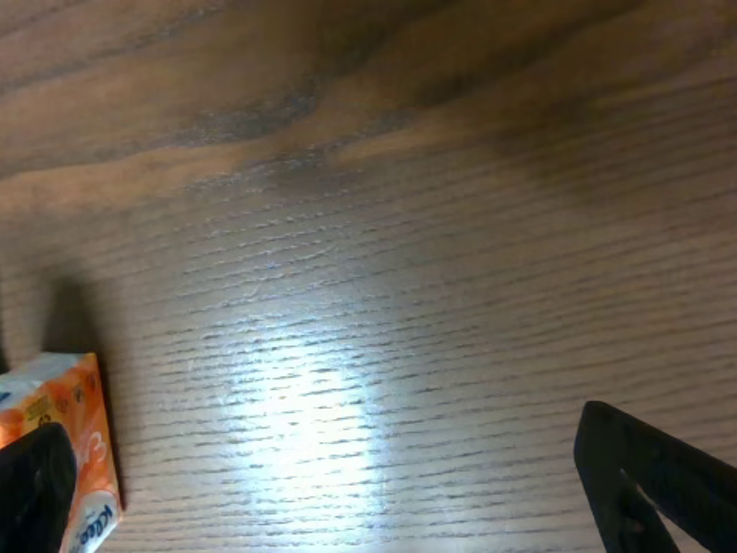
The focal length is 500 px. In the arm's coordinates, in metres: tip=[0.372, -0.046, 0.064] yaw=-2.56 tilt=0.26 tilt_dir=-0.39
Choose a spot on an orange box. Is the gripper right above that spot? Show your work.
Orange box: pixel (48, 392)
Going straight down, the gripper lands at: (345, 331)
Error right in the image ≈ -0.092 m
Error up in the image ≈ -0.016 m
Image right, in the arm's axes = (cos(yaw), sin(yaw)) = (cos(-2.56), sin(-2.56)) = (-0.836, -0.549)
Image up, in the arm's axes = (-sin(yaw), cos(yaw)) = (0.549, -0.836)
Move = error right × image right + error up × image up = -0.092 × (-0.836, -0.549) + (-0.016) × (0.549, -0.836) = (0.068, 0.064) m
New position = tip + move = (0.372, -0.046) + (0.068, 0.064) = (0.440, 0.018) m
Distance to move = √(0.068² + 0.064²) = 0.093 m
Lined up (within 0.02 m)? 0.093 ≥ 0.02, so no
